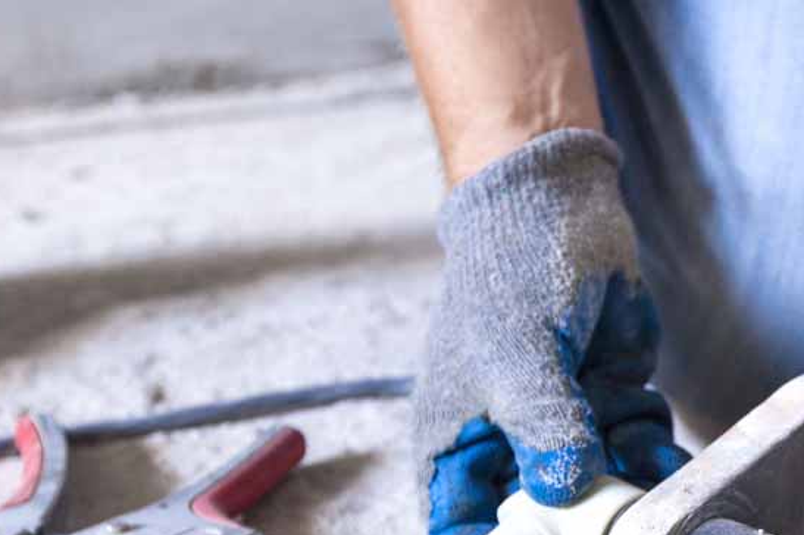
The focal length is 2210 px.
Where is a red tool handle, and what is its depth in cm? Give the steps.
Position in the image: (250, 478)
Edge pixels: (199, 516), (303, 435)
Apparent span = sqrt((303 - 199)**2 + (516 - 435)**2) = 132 px
Actual span ~ 4.9 cm
Depth = focal length * actual span / apparent span = 2210 * 4.9 / 132 = 82.0 cm
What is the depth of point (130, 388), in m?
0.947
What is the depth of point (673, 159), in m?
0.894
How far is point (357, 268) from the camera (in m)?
1.104
